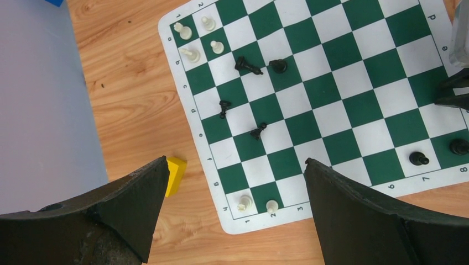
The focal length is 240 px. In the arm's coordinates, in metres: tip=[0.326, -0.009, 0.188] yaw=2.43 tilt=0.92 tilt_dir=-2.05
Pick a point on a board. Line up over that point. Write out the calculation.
Board: at (332, 110)
Going straight down, the gripper lands at: (274, 147)
Gap right in the picture ≈ 0.070 m
Gap up in the picture ≈ 0.049 m
Picture right, in the arm's axes = (cos(yaw), sin(yaw)) = (cos(2.43), sin(2.43)) = (-0.757, 0.653)
Picture up, in the arm's axes = (-sin(yaw), cos(yaw)) = (-0.653, -0.757)
Move = gap right × picture right + gap up × picture up = 0.070 × (-0.757, 0.653) + 0.049 × (-0.653, -0.757) = (-0.085, 0.009) m
New position = tip + move = (0.326, -0.009) + (-0.085, 0.009) = (0.241, 0.000) m
Distance to move = √((-0.085)² + 0.009²) = 0.085 m
Lined up already (within 0.02 m)? 0.085 ≥ 0.02, so no
